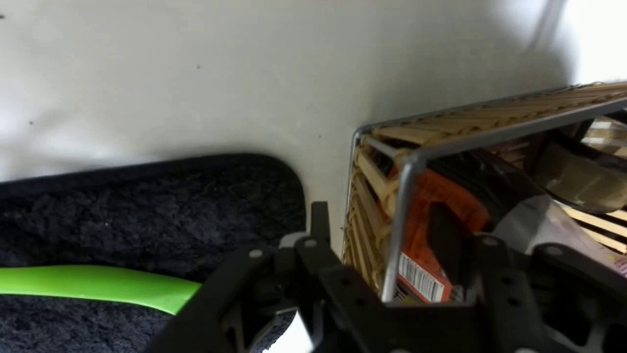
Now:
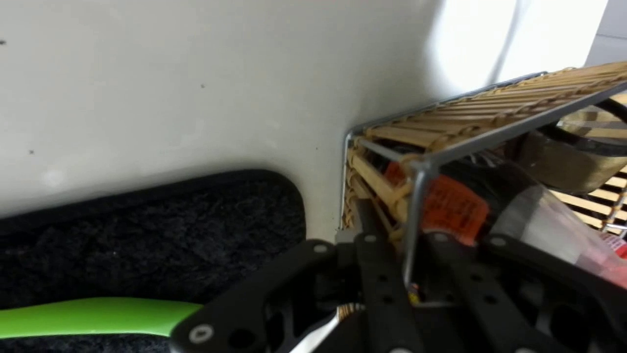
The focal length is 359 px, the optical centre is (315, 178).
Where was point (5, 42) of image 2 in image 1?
[5, 16]
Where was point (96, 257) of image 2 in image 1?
[90, 227]
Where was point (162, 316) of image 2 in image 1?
[155, 289]
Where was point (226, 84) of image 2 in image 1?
[222, 66]
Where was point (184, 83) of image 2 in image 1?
[179, 63]
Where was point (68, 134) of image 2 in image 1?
[65, 107]
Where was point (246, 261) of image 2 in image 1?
[241, 243]
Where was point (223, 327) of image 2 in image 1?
on the gripper
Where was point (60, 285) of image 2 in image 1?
[55, 249]
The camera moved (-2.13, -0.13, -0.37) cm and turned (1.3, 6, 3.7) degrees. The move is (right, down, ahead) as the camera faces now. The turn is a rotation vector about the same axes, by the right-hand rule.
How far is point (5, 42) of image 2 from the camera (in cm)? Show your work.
Match in image 1: (5, 16)
Lens distortion: small
Without the rotation = (5, 16) rotated by (-1.3, -6, -3.7) degrees = (-75, 33)
Disparity in x = -75 - 5 = -80 px
Pixels from centre = -75 - 315 = -390 px
Depth = (focal length * move right - pixels from centre * move ahead) / disparity = (359 * (-2.13) - (-390) * (-0.37)) / (-80) = (-764.67 - 144.3) / (-80) = -908.97 / (-80) = 11.4 cm
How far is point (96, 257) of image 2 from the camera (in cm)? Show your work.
Match in image 1: (90, 227)
Lens distortion: small
Without the rotation = (90, 227) rotated by (-1.3, -6, -3.7) degrees = (37, 256)
Disparity in x = 37 - 96 = -59 px
Pixels from centre = 37 - 315 = -278 px
Depth = (focal length * move right - pixels from centre * move ahead) / disparity = (359 * (-2.13) - (-278) * (-0.37)) / (-59) = (-764.67 - 102.86) / (-59) = -867.53 / (-59) = 14.7 cm
